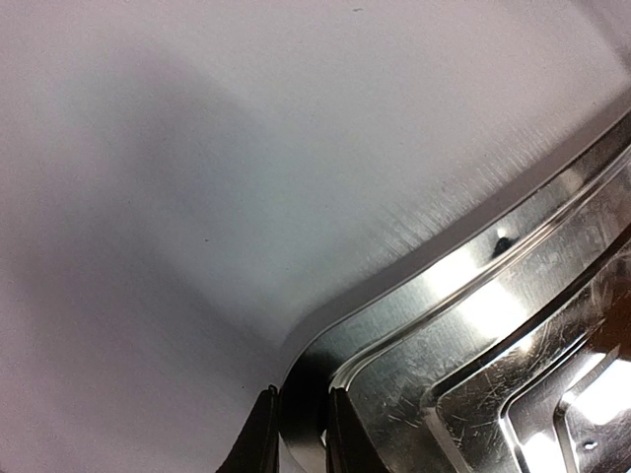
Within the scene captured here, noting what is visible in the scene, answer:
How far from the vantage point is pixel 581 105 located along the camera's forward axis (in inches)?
3.51

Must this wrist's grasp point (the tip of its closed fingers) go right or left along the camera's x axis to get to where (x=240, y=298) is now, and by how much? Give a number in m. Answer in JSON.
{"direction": "left", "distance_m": 0.021}

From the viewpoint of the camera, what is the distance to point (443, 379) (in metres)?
0.096

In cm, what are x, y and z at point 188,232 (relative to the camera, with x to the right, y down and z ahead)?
(-3.7, 0.1, 10.0)

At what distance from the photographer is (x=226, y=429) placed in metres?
0.104

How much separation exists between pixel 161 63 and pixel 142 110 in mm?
18

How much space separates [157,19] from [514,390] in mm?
187

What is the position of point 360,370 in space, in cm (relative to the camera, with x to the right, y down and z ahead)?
(1.6, 4.3, 9.6)

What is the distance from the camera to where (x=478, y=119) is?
3.65 inches

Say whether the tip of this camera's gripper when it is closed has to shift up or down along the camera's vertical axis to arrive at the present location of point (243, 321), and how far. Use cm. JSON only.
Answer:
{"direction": "up", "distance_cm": 2.3}

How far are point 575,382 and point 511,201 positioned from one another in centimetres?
8.2

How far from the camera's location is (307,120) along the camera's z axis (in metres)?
0.096

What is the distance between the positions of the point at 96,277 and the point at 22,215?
0.049 metres

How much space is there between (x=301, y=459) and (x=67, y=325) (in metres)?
0.101

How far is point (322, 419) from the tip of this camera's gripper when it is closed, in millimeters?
21

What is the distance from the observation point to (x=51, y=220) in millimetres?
104

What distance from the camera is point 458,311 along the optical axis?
3.72 inches

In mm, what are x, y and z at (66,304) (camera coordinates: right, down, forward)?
(-94, 29, 105)

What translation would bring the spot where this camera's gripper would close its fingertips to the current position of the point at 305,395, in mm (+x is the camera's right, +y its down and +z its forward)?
(-1, -1, 1)

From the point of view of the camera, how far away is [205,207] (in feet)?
0.327

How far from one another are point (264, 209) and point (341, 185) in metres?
0.024

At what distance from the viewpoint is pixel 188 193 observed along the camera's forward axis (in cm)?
10.0
